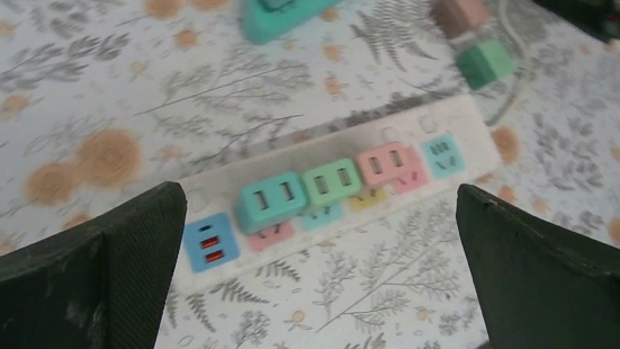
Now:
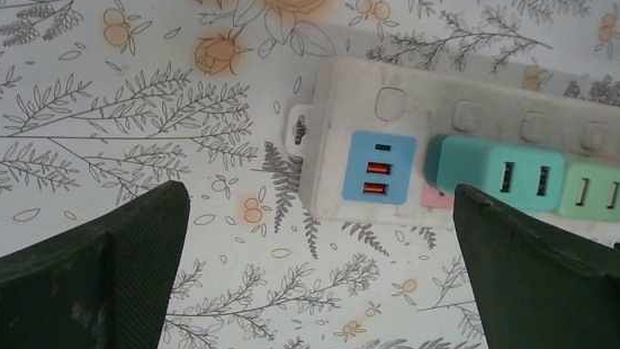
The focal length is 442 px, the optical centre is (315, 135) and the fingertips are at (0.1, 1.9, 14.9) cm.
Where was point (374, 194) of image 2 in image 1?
[215, 260]
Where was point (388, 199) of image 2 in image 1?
[227, 258]
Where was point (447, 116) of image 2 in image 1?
[238, 188]
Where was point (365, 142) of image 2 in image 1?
[190, 230]
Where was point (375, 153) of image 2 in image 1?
[201, 234]
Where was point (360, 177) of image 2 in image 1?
[200, 254]
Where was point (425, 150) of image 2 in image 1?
[234, 215]
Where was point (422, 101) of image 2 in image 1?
[216, 188]
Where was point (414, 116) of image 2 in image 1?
[216, 199]
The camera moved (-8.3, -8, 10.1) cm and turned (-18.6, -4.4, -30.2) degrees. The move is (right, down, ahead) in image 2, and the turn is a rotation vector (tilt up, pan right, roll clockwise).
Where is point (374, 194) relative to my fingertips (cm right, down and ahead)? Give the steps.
Match in image 1: (215, 260)
Lens distortion: small
Corrected for the turn = (215, 260) rotated by (18.6, 4.4, 30.2) degrees = (240, 63)
Parallax in x = 240 - 374 = -134 px
Pixels from centre = 240 - 315 = -75 px
Depth = (focal length × move right - pixels from centre × move ahead) / parallax = (442 × (-8.3) - (-75) × 10.1) / (-134) = (-3668.6 - (-757.5)) / (-134) = -2911.1 / (-134) = 21.7 cm
Right of the camera = (x - centre x) × depth / focal length = (374 - 315) × 21.7 / 442 = 2.9 cm
Down from the camera = (y - centre y) × depth / focal length = (194 - 135) × 21.7 / 442 = 2.9 cm
From the fingertips = (right, down, depth) - fingertips = (2.9, 2.9, 21.7) - (0.1, 1.9, 14.9) = (2.8, 1.0, 6.8) cm
Would the fingertips close on that exact spot? no
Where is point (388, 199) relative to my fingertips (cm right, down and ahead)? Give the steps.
Match in image 1: (227, 258)
Lens distortion: small
Corrected for the turn = (227, 258) rotated by (18.6, 4.4, 30.2) degrees = (250, 67)
Parallax in x = 250 - 388 = -138 px
Pixels from centre = 250 - 315 = -65 px
Depth = (focal length × move right - pixels from centre × move ahead) / parallax = (442 × (-8.3) - (-65) × 10.1) / (-138) = (-3668.6 - (-656.5)) / (-138) = -3012.1 / (-138) = 21.8 cm
Right of the camera = (x - centre x) × depth / focal length = (388 - 315) × 21.8 / 442 = 3.6 cm
Down from the camera = (y - centre y) × depth / focal length = (199 - 135) × 21.8 / 442 = 3.2 cm
From the fingertips = (right, down, depth) - fingertips = (3.6, 3.2, 21.8) - (0.1, 1.9, 14.9) = (3.5, 1.3, 6.9) cm
Would the fingertips close on that exact spot? no
